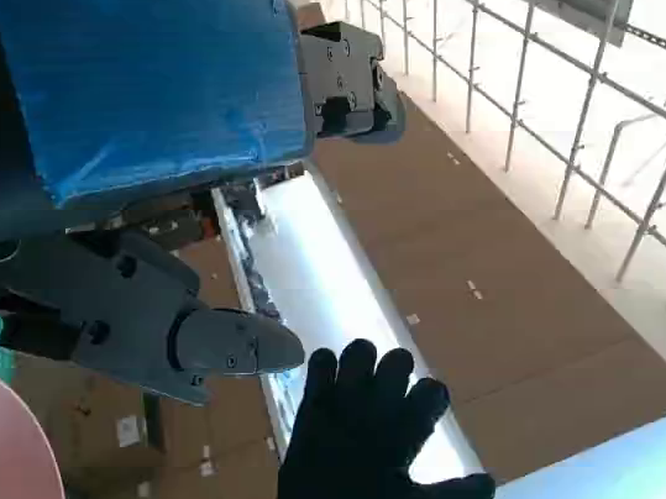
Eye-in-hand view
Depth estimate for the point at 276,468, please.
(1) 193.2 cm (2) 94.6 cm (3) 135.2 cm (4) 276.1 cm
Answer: 1
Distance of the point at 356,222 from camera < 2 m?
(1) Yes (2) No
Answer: 2
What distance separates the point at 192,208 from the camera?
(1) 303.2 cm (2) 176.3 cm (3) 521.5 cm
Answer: 1
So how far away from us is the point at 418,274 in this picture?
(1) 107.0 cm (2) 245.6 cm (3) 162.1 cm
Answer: 2
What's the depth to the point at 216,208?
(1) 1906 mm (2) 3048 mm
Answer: 2
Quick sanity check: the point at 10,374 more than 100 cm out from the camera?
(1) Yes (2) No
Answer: 2
